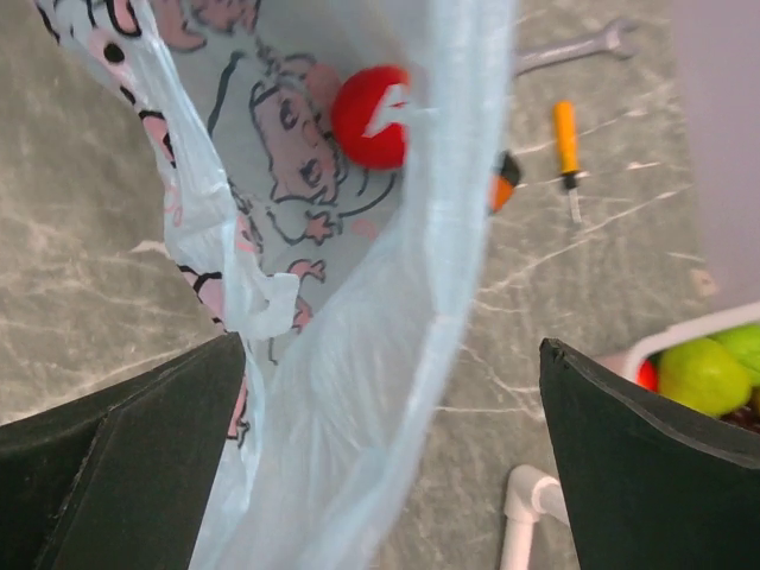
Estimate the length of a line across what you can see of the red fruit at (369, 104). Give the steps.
True size: about 7.6 cm
Opposite edges: (366, 169), (371, 68)
Apparent size = sqrt((371 - 366)^2 + (169 - 68)^2) = 101 px
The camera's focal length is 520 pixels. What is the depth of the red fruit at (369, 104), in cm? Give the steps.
Depth = focal length * true size / apparent size = 520 * 7.6 / 101 = 39.1 cm
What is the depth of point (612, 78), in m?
0.56
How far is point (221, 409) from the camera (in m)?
0.13
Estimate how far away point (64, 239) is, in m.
0.36
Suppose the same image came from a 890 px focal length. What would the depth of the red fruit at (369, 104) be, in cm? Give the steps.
Depth = focal length * true size / apparent size = 890 * 7.6 / 101 = 67.0 cm
